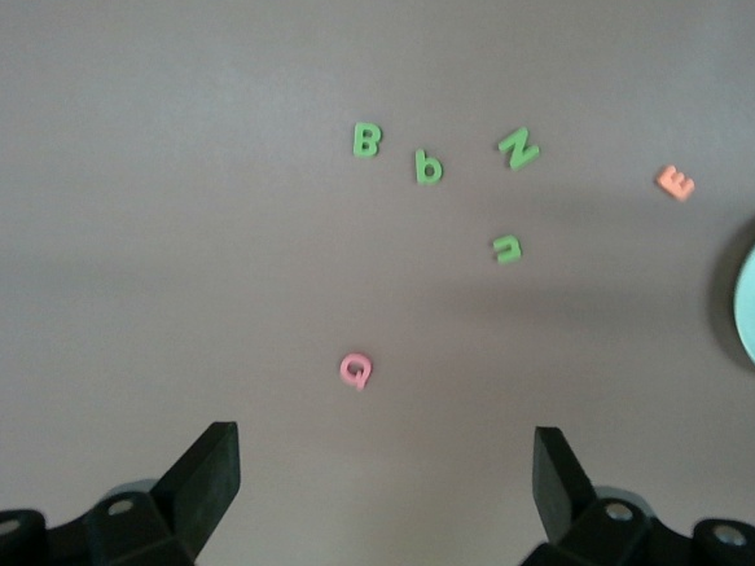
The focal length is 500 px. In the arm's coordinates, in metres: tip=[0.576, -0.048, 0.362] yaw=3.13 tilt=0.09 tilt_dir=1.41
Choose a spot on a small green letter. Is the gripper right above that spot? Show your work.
Small green letter: at (367, 132)
Where the gripper would land: (413, 260)
Offset right in the picture ~ -0.041 m
Offset up in the picture ~ 0.129 m
Picture right, in the arm's axes = (cos(yaw), sin(yaw)) = (cos(3.13), sin(3.13)) = (-1.000, 0.012)
Picture up, in the arm's axes = (-sin(yaw), cos(yaw)) = (-0.012, -1.000)
Move = offset right * picture right + offset up * picture up = -0.041 * (-1.000, 0.012) + 0.129 * (-0.012, -1.000) = (0.039, -0.129) m
Target = tip + move = (0.576, -0.048) + (0.039, -0.129) = (0.615, -0.177) m
Length of the move = sqrt(0.039**2 + (-0.129)**2) = 0.135 m
Lined up (within 0.02 m)? 0.135 >= 0.02, so no
